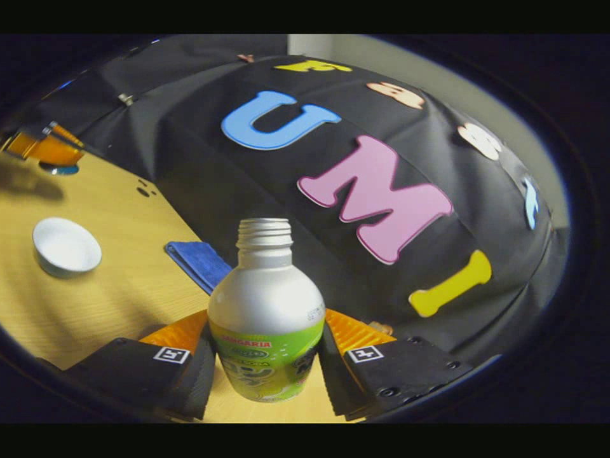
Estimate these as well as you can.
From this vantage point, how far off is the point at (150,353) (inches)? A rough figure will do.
Around 2 in.
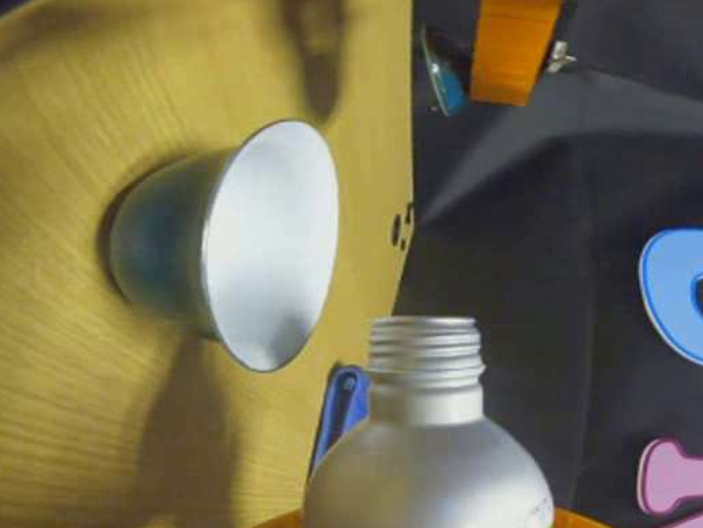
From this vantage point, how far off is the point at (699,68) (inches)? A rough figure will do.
Around 18 in.
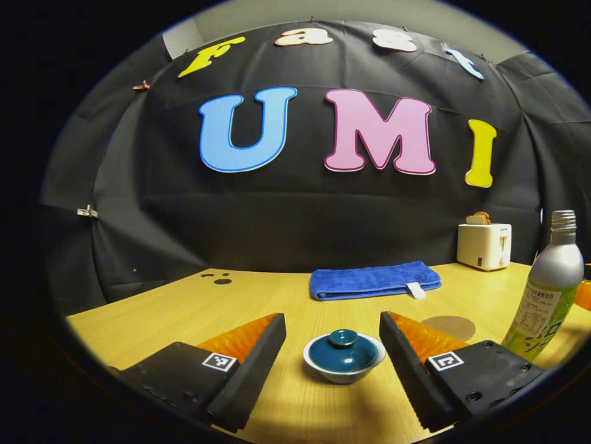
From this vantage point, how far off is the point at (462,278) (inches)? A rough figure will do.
Around 16 in.
